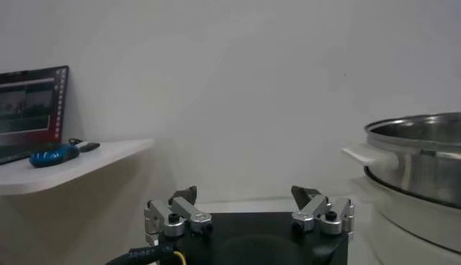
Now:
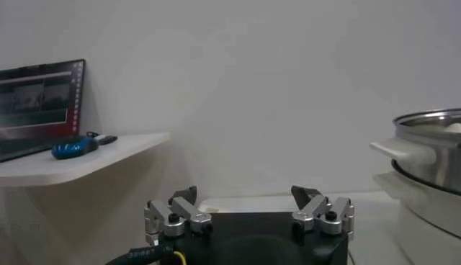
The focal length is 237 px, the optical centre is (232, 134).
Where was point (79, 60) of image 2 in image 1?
[62, 66]
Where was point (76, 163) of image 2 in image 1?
[54, 171]
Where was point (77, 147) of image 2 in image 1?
[56, 155]
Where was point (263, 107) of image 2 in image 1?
[247, 113]
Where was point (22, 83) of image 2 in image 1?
[2, 89]
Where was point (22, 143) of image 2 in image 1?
[1, 151]
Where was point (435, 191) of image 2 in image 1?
[399, 195]
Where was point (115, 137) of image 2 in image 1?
[98, 144]
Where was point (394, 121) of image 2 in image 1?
[365, 128]
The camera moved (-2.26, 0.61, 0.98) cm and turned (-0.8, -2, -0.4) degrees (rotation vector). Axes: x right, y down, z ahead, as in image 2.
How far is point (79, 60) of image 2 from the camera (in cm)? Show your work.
Same point in image 1: (62, 66)
Lens distortion: small
With the camera's turn undone = (62, 66) rotated by (0.8, 2, 0.4) degrees = (74, 63)
Disparity in x = 74 - 79 = -5 px, too small to triangulate
Estimated depth ≈ 69.2 cm
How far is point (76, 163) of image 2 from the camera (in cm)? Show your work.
Same point in image 1: (54, 171)
Lens distortion: small
With the camera's turn undone = (54, 171) rotated by (0.8, 2, 0.4) degrees = (67, 166)
Disparity in x = 67 - 76 = -9 px, too small to triangulate
Estimated depth ≈ 37.6 cm
